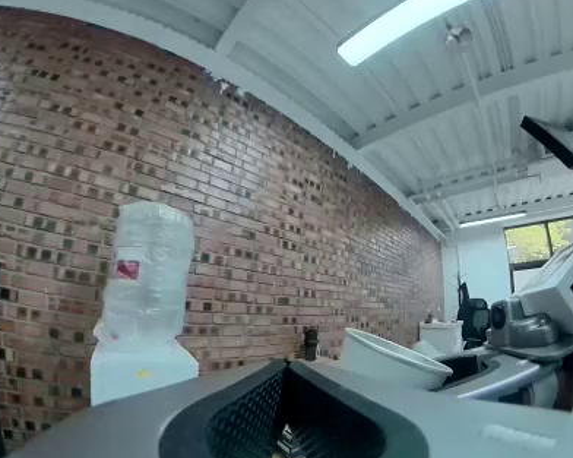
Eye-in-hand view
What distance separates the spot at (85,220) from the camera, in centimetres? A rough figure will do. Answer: 73 centimetres
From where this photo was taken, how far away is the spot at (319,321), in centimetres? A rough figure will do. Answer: 143 centimetres
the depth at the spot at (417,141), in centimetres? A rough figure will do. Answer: 236 centimetres
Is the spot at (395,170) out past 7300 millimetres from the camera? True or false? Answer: false
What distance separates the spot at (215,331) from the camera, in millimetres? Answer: 969 millimetres
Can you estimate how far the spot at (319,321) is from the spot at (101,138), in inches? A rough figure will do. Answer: 65 inches
